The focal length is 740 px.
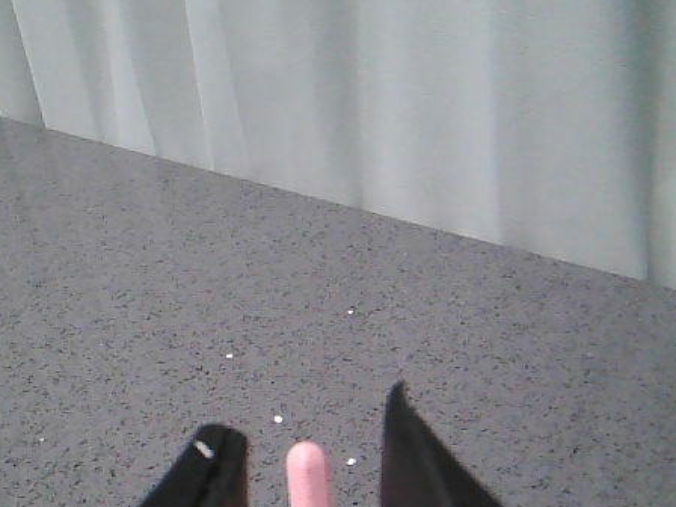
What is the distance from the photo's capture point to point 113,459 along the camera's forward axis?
1.427 feet

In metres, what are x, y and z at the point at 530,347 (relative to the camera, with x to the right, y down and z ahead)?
(0.129, 0.063, 0.506)

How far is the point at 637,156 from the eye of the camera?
53.5cm

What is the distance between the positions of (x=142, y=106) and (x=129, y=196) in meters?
0.121

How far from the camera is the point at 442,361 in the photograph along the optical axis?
49.8cm

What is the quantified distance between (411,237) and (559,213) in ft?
0.403

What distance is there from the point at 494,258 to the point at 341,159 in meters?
0.170

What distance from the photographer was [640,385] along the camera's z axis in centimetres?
46.9

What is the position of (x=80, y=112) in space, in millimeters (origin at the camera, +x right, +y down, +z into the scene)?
(-309, -169, 883)

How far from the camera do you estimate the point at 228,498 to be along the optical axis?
97 millimetres

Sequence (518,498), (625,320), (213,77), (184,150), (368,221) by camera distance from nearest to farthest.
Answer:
(518,498)
(625,320)
(368,221)
(213,77)
(184,150)

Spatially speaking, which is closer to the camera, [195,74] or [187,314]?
[187,314]

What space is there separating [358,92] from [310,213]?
12.0cm

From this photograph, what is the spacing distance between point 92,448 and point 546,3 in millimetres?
410

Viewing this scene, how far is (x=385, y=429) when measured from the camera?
115 millimetres

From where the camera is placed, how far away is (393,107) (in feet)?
2.070

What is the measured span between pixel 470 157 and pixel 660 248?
155 millimetres

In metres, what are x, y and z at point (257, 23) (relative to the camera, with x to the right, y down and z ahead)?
(-0.070, -0.199, 0.648)

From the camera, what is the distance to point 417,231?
2.133 feet

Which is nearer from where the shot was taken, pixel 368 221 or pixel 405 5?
pixel 405 5

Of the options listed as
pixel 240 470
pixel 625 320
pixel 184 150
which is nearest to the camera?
pixel 240 470

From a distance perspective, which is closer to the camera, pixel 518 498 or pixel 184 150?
pixel 518 498

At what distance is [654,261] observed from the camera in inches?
22.25
